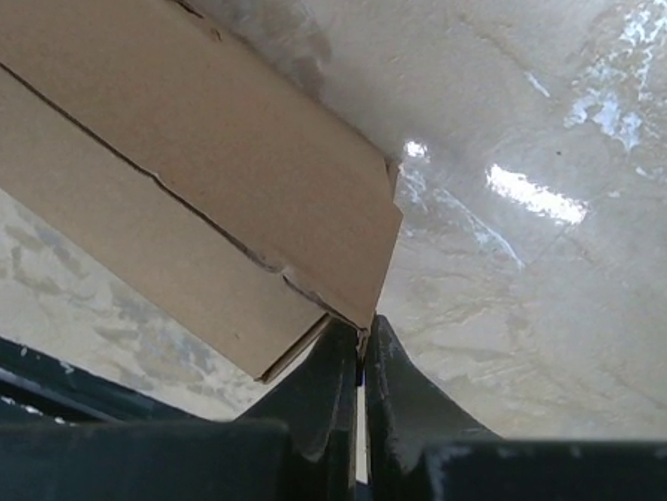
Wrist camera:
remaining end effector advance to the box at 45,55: 4.8 centimetres.
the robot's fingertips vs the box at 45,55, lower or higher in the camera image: Lower.
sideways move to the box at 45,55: Left by 7.9 centimetres.
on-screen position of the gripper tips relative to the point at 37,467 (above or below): Above.
